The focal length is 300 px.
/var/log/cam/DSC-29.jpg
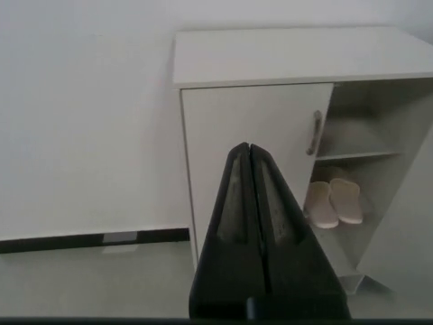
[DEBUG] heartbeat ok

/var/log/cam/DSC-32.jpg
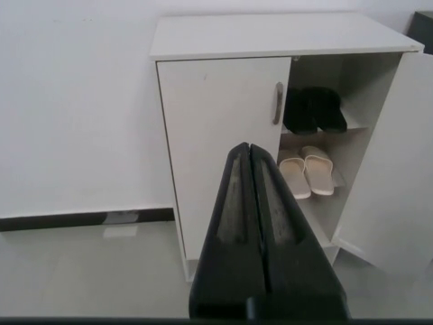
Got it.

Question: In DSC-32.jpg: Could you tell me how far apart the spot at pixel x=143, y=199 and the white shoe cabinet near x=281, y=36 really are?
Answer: It's about 31.5 inches.

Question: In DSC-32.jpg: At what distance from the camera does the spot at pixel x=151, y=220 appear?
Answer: Its depth is about 48.2 inches.

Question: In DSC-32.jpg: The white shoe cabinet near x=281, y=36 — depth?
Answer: Looks like 24.0 inches.

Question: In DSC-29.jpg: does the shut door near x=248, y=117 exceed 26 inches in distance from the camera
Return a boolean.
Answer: false

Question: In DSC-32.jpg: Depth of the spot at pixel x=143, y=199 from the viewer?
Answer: Around 45.5 inches.

